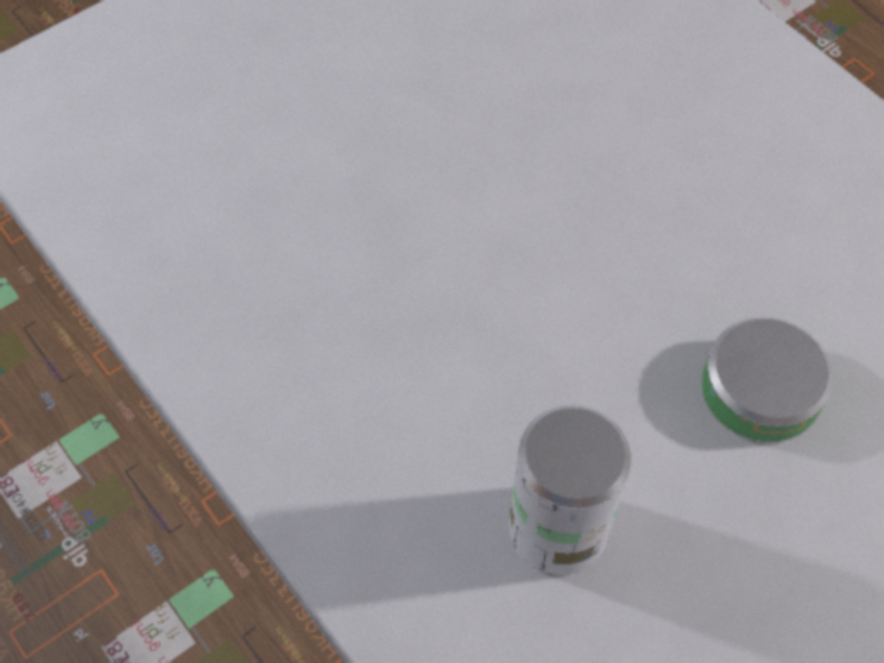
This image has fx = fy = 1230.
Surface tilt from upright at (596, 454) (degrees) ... 90 degrees
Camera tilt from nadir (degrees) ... 30 degrees
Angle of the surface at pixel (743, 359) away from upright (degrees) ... 90 degrees
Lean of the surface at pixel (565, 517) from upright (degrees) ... 0 degrees
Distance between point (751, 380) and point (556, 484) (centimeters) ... 20.4 cm
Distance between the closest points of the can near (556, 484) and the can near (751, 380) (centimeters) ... 10.6 cm
